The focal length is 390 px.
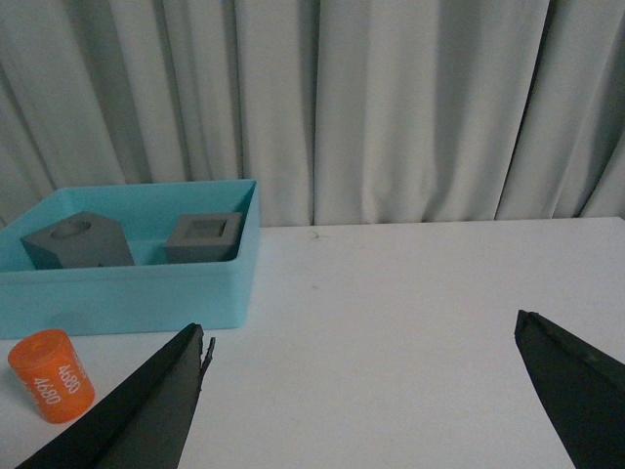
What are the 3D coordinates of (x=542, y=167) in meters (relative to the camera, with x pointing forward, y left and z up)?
(0.632, -0.376, 0.117)

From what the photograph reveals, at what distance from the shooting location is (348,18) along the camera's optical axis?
501 mm

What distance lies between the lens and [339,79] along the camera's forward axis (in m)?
0.544

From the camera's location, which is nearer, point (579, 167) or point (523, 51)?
point (523, 51)

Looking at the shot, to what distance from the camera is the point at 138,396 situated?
72mm

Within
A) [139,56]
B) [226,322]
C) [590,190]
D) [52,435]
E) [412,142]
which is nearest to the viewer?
[52,435]

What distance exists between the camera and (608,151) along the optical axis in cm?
63.5

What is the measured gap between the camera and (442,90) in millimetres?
579

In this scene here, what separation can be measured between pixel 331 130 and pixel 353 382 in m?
0.365

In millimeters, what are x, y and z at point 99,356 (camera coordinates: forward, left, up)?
(449, 249, -136)

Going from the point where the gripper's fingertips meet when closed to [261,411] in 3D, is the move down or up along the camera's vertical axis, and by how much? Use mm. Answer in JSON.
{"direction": "down", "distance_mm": 148}

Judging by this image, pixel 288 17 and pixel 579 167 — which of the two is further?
pixel 579 167

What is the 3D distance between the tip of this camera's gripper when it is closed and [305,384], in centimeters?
33.6

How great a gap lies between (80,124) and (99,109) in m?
0.037

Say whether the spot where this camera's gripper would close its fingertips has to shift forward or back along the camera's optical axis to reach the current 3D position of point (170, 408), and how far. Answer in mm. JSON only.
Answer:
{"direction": "back", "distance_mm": 19}

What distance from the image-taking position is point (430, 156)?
0.643 meters

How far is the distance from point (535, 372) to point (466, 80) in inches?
21.99

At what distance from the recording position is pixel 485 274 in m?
0.569

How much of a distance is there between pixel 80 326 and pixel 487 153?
630 millimetres

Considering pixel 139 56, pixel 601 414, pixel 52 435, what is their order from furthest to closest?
pixel 139 56
pixel 52 435
pixel 601 414

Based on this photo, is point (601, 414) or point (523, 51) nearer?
point (601, 414)

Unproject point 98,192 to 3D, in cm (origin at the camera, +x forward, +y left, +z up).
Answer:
(62.2, 34.6, 7.4)

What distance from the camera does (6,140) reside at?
603 millimetres

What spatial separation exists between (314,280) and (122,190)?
344 mm

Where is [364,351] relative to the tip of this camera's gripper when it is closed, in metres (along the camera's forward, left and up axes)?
(0.347, -0.052, -0.107)

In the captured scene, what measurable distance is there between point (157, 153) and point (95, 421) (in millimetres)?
597

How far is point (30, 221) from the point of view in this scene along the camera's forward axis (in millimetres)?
542
